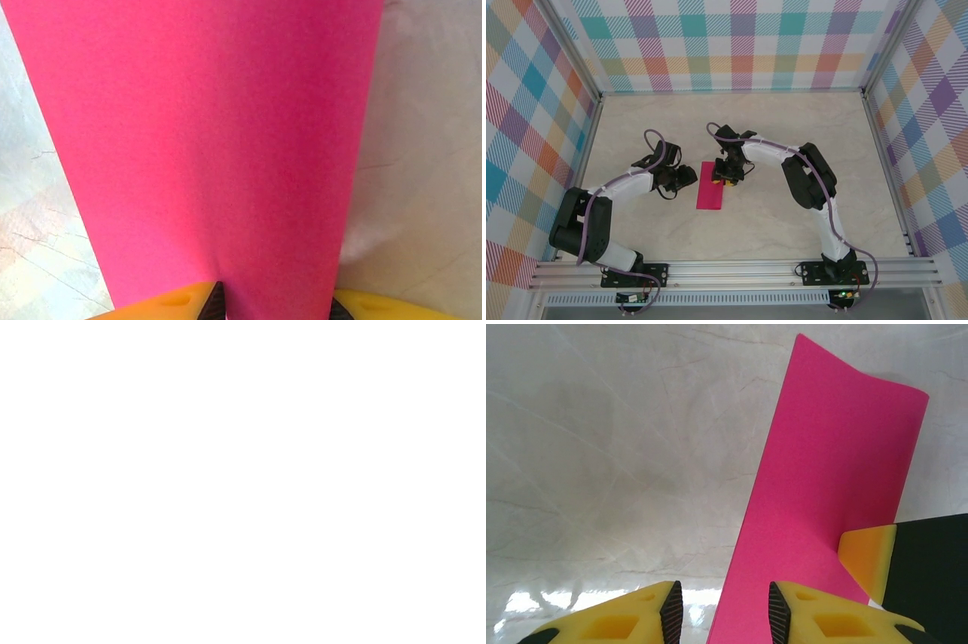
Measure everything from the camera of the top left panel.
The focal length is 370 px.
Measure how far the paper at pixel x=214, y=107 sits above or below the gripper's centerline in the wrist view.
It's 5.2 centimeters up.
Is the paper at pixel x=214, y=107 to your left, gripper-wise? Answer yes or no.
yes
